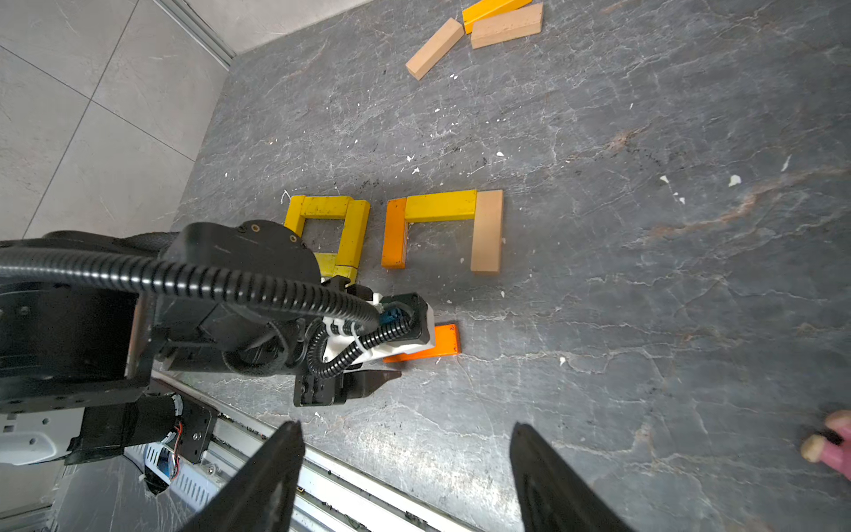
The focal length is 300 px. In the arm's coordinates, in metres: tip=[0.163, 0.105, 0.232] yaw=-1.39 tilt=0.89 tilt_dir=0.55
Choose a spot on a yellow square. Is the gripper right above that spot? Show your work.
Yellow square: at (322, 207)
Spot straight below the gripper: (508, 400)
Gap right in the image ≈ -0.240 m
Gap up in the image ≈ 0.245 m
Image right, in the arm's axes = (cos(yaw), sin(yaw)) = (cos(-1.39), sin(-1.39)) = (0.180, -0.984)
Image up, in the arm's axes = (-sin(yaw), cos(yaw)) = (0.984, 0.180)
Move = gap right · image right + gap up · image up = -0.240 · (0.180, -0.984) + 0.245 · (0.984, 0.180) = (0.198, 0.280) m
New position = tip + move = (0.163, 0.105) + (0.198, 0.280) = (0.361, 0.385) m
Distance to move = √(0.198² + 0.280²) = 0.343 m
Lined up (within 0.02 m)? 0.343 ≥ 0.02, so no
